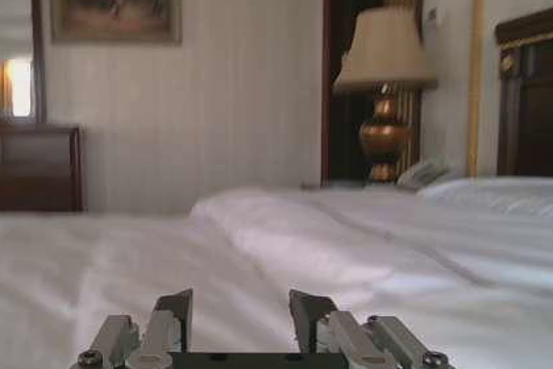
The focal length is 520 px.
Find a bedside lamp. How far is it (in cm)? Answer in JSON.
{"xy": [385, 61], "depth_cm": 205.5}
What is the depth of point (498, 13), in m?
1.83
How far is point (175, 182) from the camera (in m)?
3.33
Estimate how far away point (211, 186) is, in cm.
338.7
